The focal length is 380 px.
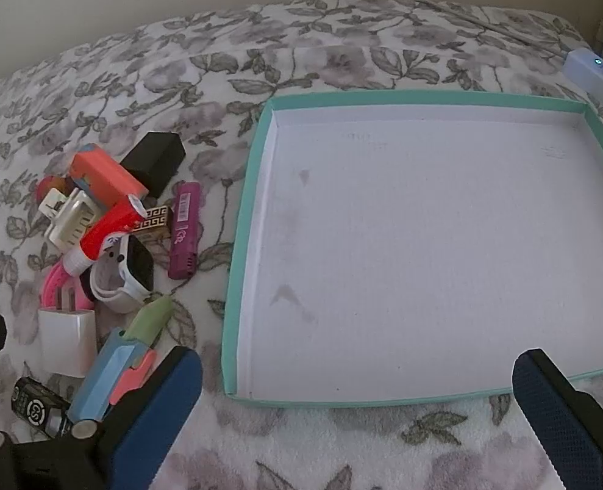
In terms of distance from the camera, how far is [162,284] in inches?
10.00

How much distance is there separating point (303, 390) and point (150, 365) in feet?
0.329

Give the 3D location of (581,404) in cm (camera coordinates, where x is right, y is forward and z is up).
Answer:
(6.2, 6.2, -3.7)

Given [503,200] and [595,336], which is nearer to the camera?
[595,336]

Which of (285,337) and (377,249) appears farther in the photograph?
(377,249)

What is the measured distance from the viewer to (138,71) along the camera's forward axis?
426mm

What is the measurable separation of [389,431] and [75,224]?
0.903 ft

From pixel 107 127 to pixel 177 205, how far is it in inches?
7.45

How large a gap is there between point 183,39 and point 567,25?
0.573m

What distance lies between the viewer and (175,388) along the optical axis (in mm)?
90

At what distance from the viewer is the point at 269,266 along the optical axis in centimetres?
24.4

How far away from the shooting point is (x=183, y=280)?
253 millimetres

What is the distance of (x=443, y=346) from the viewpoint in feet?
0.648

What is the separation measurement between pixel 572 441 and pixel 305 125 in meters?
0.297

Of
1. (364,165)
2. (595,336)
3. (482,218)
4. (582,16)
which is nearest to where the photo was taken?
(595,336)

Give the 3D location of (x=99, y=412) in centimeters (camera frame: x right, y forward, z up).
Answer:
(-11.9, 17.7, -9.4)

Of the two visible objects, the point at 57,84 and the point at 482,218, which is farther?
the point at 57,84

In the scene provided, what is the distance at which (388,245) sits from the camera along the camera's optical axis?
238 mm

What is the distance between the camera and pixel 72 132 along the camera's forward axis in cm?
38.5

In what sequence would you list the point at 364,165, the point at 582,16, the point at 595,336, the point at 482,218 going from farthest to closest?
the point at 582,16, the point at 364,165, the point at 482,218, the point at 595,336

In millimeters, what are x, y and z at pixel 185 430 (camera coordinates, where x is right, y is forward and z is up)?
(-72, 197, -109)

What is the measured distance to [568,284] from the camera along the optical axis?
0.657 ft

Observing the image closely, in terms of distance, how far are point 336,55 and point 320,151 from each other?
14.1cm
